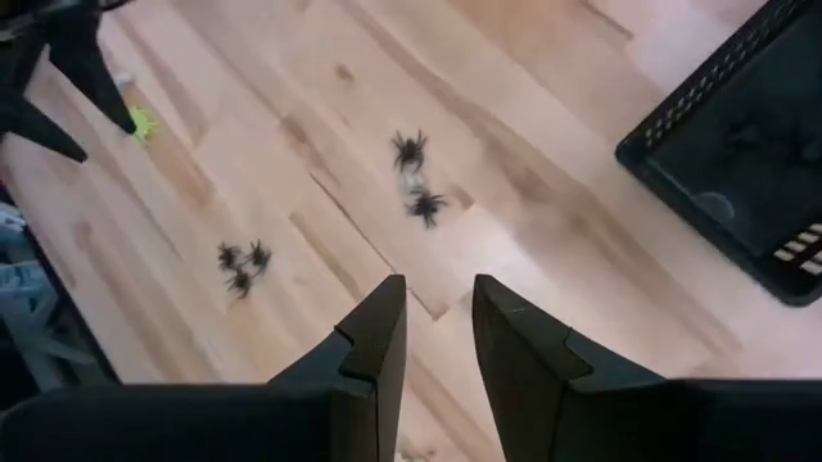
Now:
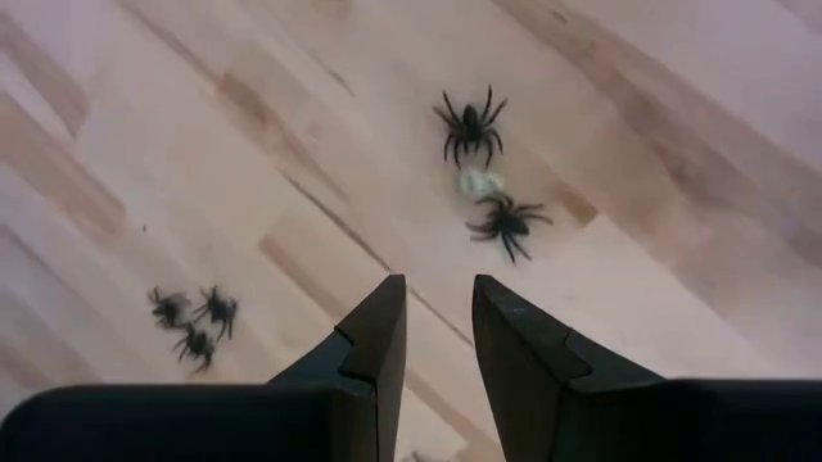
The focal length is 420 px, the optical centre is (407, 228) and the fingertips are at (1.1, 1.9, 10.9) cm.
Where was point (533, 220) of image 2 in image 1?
[440, 204]
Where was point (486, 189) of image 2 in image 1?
[414, 185]
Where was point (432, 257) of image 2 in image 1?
[385, 224]
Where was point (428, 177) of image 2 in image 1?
[385, 177]
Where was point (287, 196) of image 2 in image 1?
[308, 186]
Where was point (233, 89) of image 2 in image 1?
[288, 124]
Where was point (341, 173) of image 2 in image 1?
[340, 173]
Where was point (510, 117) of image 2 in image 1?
[429, 146]
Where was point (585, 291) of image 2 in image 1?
[467, 248]
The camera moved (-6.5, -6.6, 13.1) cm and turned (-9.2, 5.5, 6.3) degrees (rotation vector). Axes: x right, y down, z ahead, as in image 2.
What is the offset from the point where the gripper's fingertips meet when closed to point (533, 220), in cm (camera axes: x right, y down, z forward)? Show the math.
In image 1: (440, 204)
Lens distortion: small
Corrected for the turn = (440, 204) rotated by (9.2, -5.5, -6.3) degrees = (393, 134)
Shift in x = 393 - 533 = -140 px
Pixels from centre = 393 - 407 = -14 px
Depth = (focal length · move right - pixels from centre · move ahead) / shift = (420 · (-6.5) - (-14) · 13.1) / (-140) = (-2730 - (-183.4)) / (-140) = -2546.6 / (-140) = 18.2 cm
Right of the camera = (x - centre x) · depth / focal length = (533 - 407) · 18.2 / 420 = 5.5 cm
Down from the camera = (y - centre y) · depth / focal length = (220 - 228) · 18.2 / 420 = -0.3 cm
From the fingertips = (right, down, depth) - fingertips = (5.5, -0.3, 18.2) - (1.1, 1.9, 10.9) = (4.4, -2.2, 7.3) cm
Between the fingers? no
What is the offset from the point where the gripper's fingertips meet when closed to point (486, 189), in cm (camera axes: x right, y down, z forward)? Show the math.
In image 1: (414, 185)
Lens distortion: small
Corrected for the turn = (414, 185) rotated by (9.2, -5.5, -6.3) degrees = (364, 117)
Shift in x = 364 - 486 = -122 px
Pixels from centre = 364 - 407 = -43 px
Depth = (focal length · move right - pixels from centre · move ahead) / shift = (420 · (-6.5) - (-43) · 13.1) / (-122) = (-2730 - (-563.3)) / (-122) = -2166.7 / (-122) = 17.8 cm
Right of the camera = (x - centre x) · depth / focal length = (486 - 407) · 17.8 / 420 = 3.3 cm
Down from the camera = (y - centre y) · depth / focal length = (189 - 228) · 17.8 / 420 = -1.7 cm
From the fingertips = (right, down, depth) - fingertips = (3.3, -1.7, 17.8) - (1.1, 1.9, 10.9) = (2.2, -3.6, 6.9) cm
Between the fingers? no
